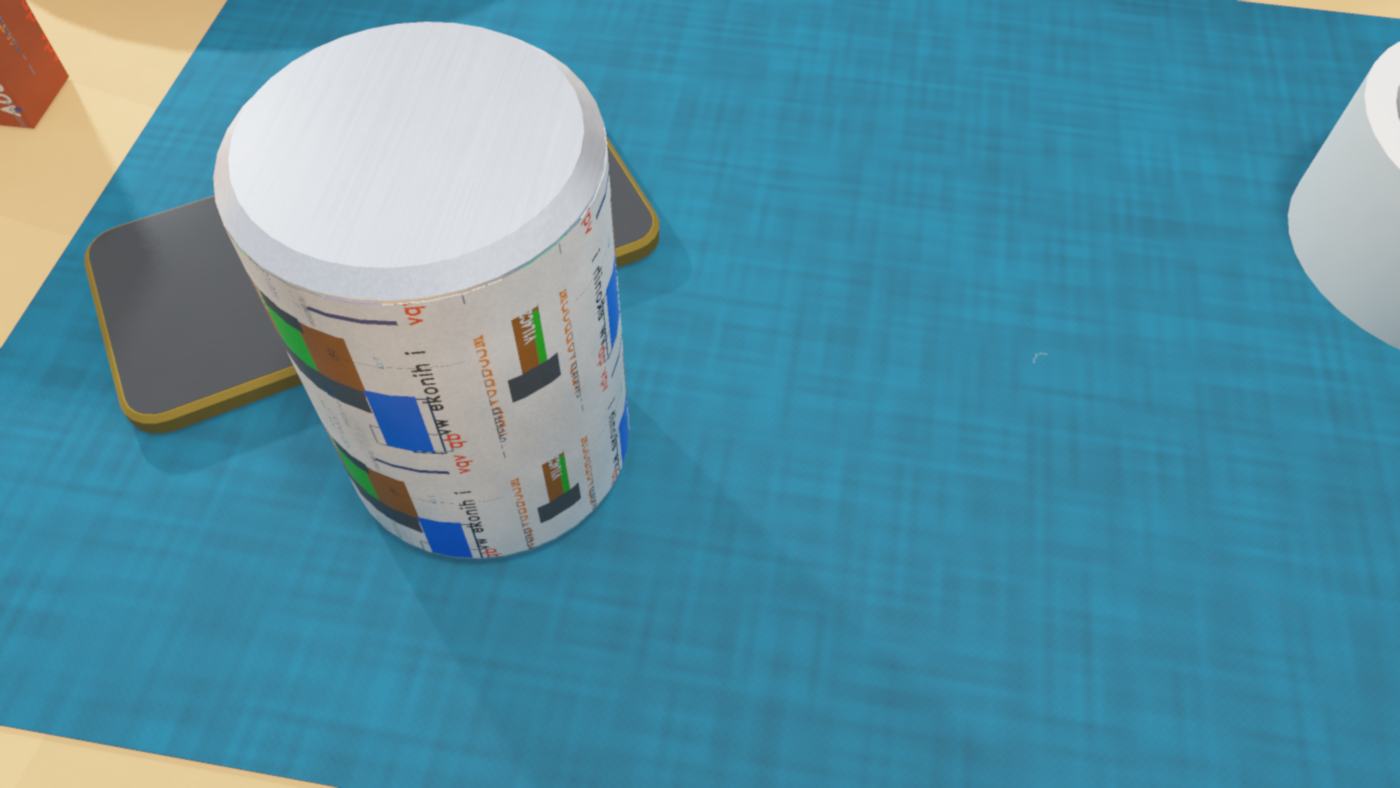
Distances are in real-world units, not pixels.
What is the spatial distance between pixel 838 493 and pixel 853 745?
0.066 meters

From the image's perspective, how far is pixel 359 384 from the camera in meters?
0.217

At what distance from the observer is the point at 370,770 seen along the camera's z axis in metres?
0.253

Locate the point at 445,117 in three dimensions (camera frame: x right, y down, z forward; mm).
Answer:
(-49, -53, 213)

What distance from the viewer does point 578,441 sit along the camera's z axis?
0.256m

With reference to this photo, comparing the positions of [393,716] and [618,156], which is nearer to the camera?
[393,716]

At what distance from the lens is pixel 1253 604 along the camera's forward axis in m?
0.277

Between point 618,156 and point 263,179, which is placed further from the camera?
point 618,156

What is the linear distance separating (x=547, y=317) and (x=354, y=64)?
0.212ft

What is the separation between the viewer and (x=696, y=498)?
293mm

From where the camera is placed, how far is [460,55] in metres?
0.224

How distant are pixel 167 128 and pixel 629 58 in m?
0.155

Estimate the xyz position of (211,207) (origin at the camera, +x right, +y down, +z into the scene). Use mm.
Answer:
(-148, -56, 338)

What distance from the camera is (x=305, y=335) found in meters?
0.210

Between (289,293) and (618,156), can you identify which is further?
(618,156)

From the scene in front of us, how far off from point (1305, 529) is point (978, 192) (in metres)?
0.137

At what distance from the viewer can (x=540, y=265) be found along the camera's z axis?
202 millimetres

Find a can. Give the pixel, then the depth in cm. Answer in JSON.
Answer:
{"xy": [441, 276], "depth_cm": 19.4}
